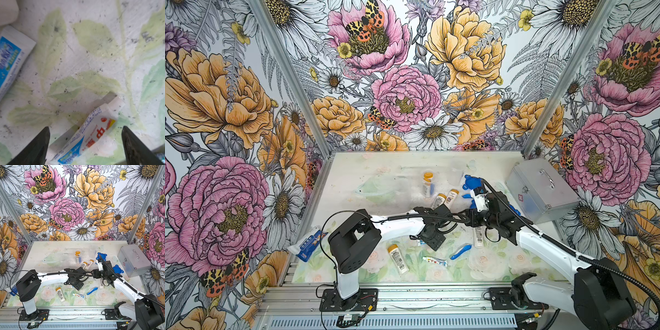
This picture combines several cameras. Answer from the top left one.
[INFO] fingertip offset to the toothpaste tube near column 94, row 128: right 0.3 inches, then up 0.1 inches, then forward 0.1 inches
